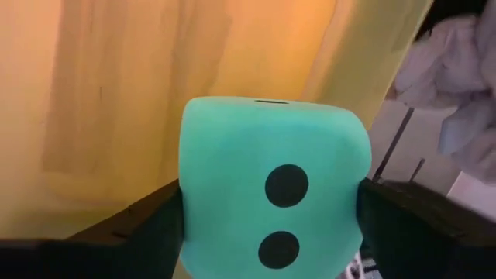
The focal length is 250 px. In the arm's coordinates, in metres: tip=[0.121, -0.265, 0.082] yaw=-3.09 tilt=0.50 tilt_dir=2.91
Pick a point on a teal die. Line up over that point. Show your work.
Teal die: at (270, 186)
Spot straight below the gripper: (273, 185)
Error right in the picture ≈ -0.009 m
Error up in the picture ≈ 0.012 m
Picture right, in the arm's axes = (cos(yaw), sin(yaw)) = (cos(-3.09), sin(-3.09)) = (-0.999, -0.052)
Picture up, in the arm's axes = (-sin(yaw), cos(yaw)) = (0.052, -0.999)
Move = error right · picture right + error up · picture up = -0.009 · (-0.999, -0.052) + 0.012 · (0.052, -0.999) = (0.010, -0.012) m
Goal = tip + move = (0.121, -0.265) + (0.010, -0.012) = (0.131, -0.277) m
Distance to move = √(0.010² + (-0.012)²) = 0.016 m
Already lined up (within 0.02 m)? 0.016 < 0.02, so yes
